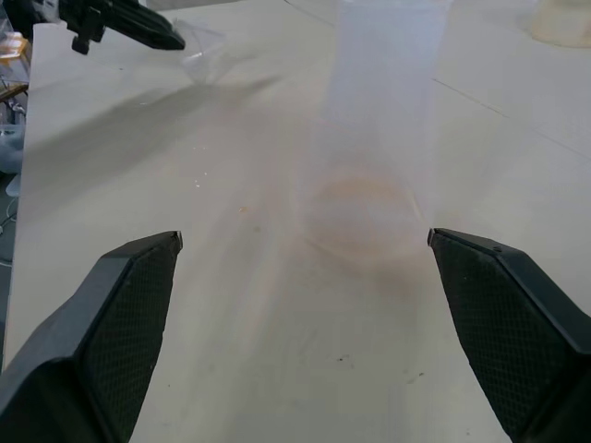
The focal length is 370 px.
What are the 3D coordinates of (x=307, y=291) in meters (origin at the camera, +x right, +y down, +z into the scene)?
(0.009, 0.039, 0.201)

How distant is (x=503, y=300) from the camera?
6.9 centimetres

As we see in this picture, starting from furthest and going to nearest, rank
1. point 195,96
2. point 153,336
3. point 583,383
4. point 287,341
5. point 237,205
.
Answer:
point 195,96, point 237,205, point 287,341, point 153,336, point 583,383

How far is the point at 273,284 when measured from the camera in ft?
0.675

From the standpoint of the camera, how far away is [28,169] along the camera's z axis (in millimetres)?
310

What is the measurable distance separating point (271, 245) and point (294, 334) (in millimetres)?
64

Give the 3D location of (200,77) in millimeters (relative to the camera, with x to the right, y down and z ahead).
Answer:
(-103, -164, 417)

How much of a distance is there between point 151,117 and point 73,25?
10.5 centimetres

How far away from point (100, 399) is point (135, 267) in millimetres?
24

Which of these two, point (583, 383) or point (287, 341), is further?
point (287, 341)

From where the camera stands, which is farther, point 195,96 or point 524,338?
point 195,96

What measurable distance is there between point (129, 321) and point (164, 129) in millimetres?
306

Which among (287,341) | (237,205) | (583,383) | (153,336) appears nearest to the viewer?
(583,383)

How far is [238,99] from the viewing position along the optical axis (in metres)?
0.379

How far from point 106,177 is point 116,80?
0.192m

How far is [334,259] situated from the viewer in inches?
8.53

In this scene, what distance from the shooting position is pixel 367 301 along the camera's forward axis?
0.193m

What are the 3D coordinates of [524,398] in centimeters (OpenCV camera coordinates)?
(4.2, 3.2, 6.4)

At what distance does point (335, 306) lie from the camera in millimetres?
192

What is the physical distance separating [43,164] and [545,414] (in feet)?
1.215

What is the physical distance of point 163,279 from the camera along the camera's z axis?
3.43 inches

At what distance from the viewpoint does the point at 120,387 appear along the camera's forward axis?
65 mm

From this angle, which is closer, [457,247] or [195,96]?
[457,247]
